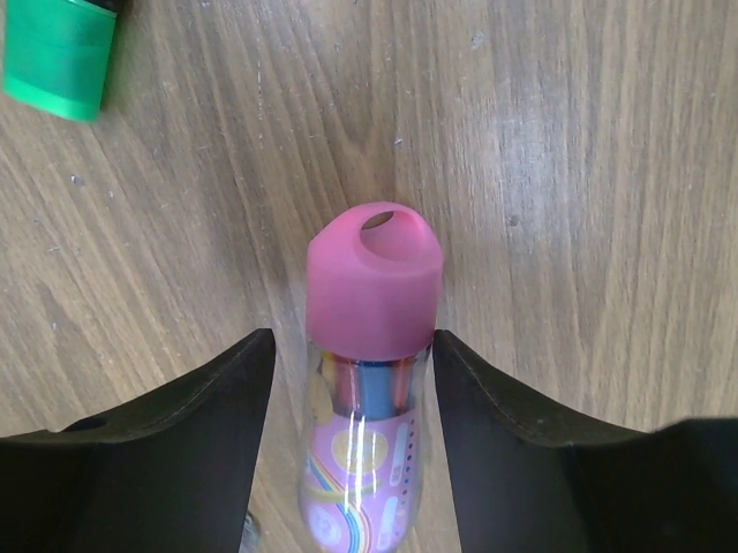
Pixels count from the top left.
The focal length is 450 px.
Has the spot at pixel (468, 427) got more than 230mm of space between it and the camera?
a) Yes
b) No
b) No
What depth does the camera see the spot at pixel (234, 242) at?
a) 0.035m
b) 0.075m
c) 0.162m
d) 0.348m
c) 0.162m
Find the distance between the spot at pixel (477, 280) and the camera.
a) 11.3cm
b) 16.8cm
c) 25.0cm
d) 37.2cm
b) 16.8cm
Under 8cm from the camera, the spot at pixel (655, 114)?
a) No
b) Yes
a) No
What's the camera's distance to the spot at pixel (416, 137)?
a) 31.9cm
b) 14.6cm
b) 14.6cm
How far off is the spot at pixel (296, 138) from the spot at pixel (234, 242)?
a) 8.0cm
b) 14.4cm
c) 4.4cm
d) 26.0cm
c) 4.4cm
